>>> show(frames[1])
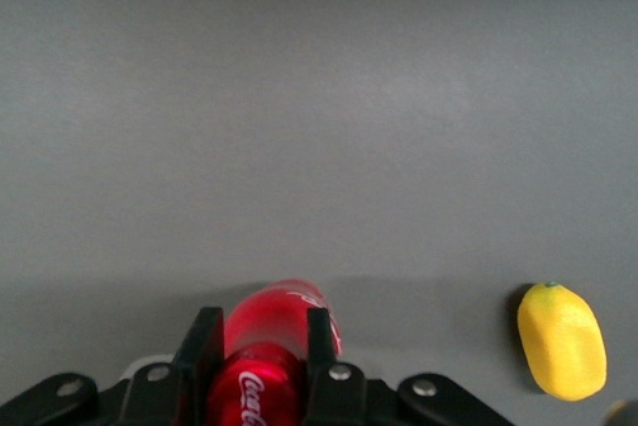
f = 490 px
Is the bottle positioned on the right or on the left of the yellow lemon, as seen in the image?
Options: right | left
left
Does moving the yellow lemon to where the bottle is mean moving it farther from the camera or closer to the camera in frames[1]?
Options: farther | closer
closer
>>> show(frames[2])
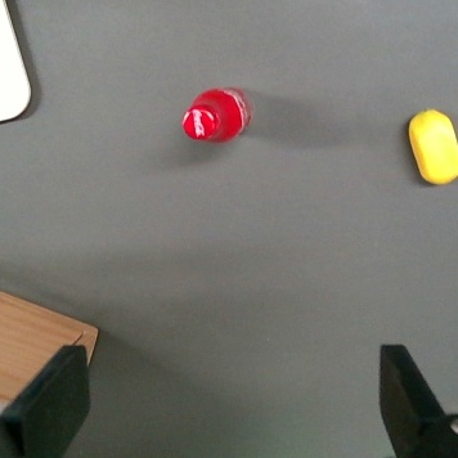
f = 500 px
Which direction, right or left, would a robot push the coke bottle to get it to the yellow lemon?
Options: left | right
right
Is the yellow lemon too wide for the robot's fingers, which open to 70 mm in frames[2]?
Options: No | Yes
No
